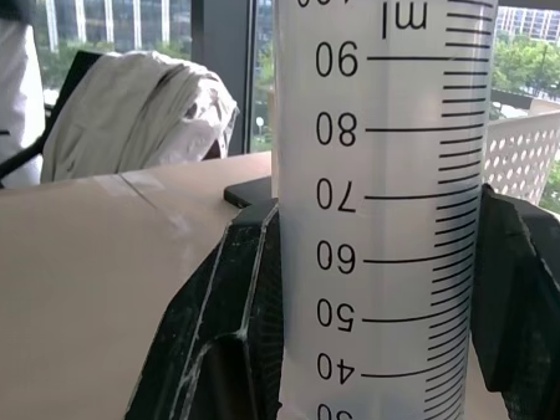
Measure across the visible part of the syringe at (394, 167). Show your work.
Actual size ≈ 3.3 cm
Edges: (280, 167), (480, 167)
Apparent size = 480 - 280 = 200 px
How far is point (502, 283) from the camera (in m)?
0.07
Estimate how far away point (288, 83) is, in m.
0.08
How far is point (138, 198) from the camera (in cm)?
46.5
